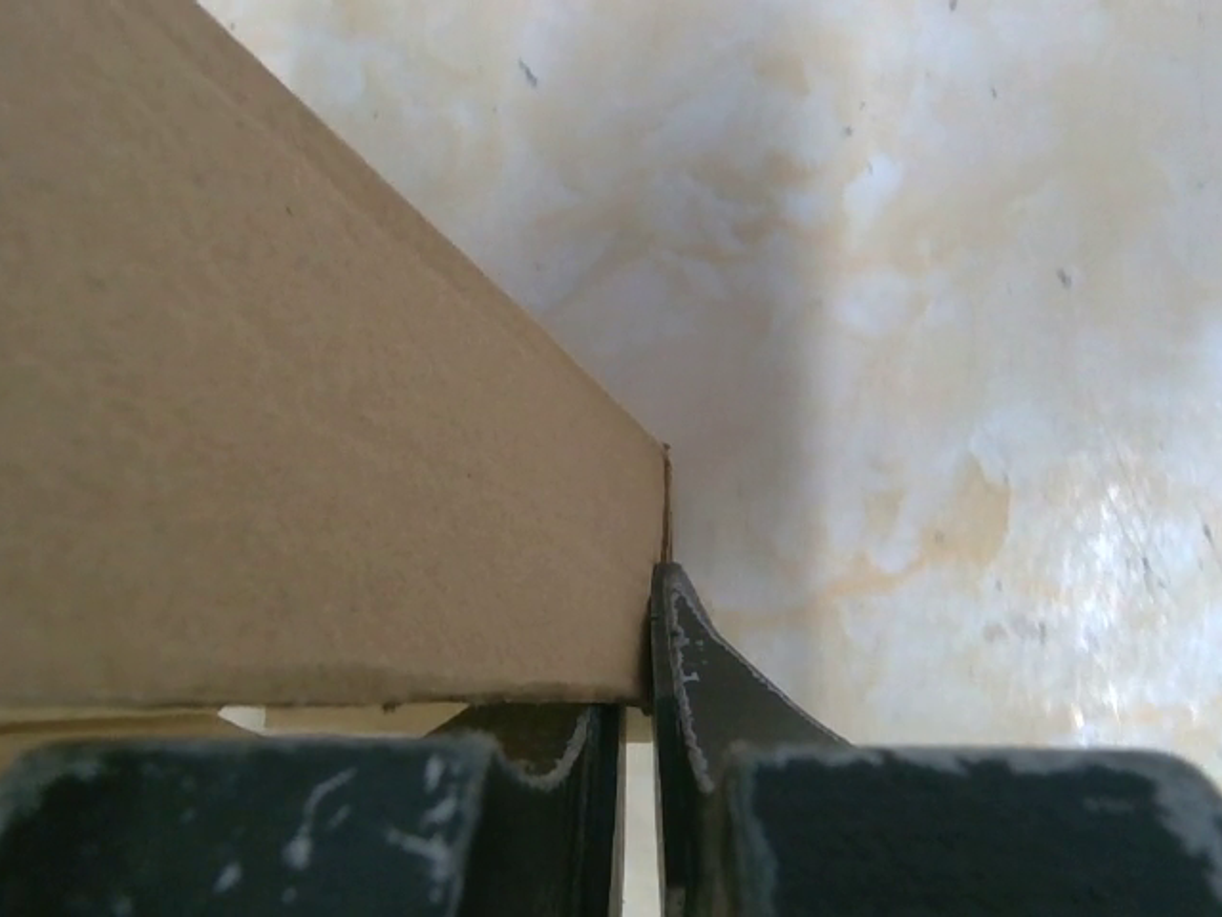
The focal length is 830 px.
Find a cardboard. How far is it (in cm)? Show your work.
Position in the image: (252, 476)
Endpoints: (260, 65), (260, 702)
Span in the image = 702 - 65 = 637 px
Actual span: about 5.2 cm
Depth = focal length * actual span / span in the image = 830 * 5.2 / 637 = 6.8 cm
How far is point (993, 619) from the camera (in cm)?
15.5
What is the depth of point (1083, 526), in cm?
15.1
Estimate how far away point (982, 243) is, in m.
0.152
